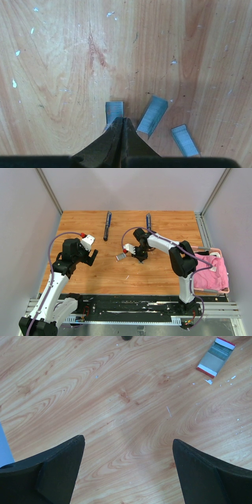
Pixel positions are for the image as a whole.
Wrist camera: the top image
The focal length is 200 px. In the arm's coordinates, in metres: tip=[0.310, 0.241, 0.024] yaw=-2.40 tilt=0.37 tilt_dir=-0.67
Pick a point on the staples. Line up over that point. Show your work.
Staples: pixel (114, 111)
Going straight down, the gripper lands at: (123, 116)
Error right in the image: about -0.007 m
Error up in the image: about 0.007 m
Image right, in the arm's axes = (cos(yaw), sin(yaw)) = (cos(-2.40), sin(-2.40)) = (-0.737, -0.675)
Image up, in the arm's axes = (-sin(yaw), cos(yaw)) = (0.675, -0.737)
Move = error right * image right + error up * image up = -0.007 * (-0.737, -0.675) + 0.007 * (0.675, -0.737) = (0.010, 0.000) m
Target = tip + move = (0.310, 0.241) + (0.010, 0.000) = (0.320, 0.241) m
Distance to move = sqrt(0.010^2 + 0.000^2) = 0.010 m
Lined up already (within 0.02 m)? 0.010 < 0.02, so yes
